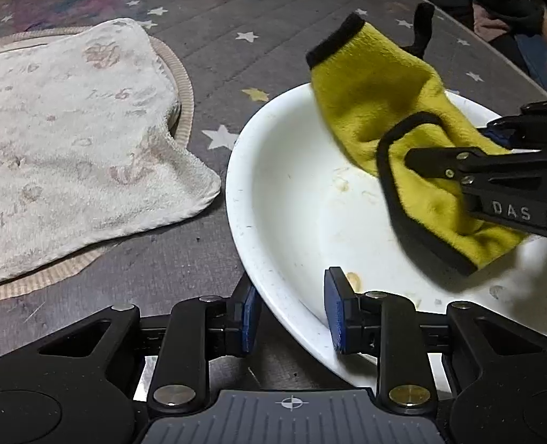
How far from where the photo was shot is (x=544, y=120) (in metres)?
0.181

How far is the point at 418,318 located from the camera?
9.7cm

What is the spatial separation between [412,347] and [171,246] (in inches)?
5.57

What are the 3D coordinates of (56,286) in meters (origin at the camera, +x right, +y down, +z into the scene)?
(-0.104, 0.033, 0.170)

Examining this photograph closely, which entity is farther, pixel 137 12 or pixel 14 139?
pixel 137 12

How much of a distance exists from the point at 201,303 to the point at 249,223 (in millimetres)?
58

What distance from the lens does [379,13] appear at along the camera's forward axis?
0.474 meters

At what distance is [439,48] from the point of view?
0.425 meters

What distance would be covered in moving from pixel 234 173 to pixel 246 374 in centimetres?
8.7

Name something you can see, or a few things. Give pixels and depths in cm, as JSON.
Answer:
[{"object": "cloth", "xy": [402, 121], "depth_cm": 23.2}, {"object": "cream towel", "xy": [16, 153], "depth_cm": 22.0}, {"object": "white bowl", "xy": [294, 218], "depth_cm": 19.8}]

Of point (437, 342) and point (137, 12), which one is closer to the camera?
point (437, 342)

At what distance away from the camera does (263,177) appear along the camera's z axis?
0.187 m

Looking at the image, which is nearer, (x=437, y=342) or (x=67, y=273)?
(x=437, y=342)

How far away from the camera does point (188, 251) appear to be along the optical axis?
0.195 metres

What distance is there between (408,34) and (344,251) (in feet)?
1.215

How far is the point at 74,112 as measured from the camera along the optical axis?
25.7cm

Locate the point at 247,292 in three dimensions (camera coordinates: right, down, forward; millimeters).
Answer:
(-8, 22, 126)

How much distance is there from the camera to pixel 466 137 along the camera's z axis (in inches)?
8.00
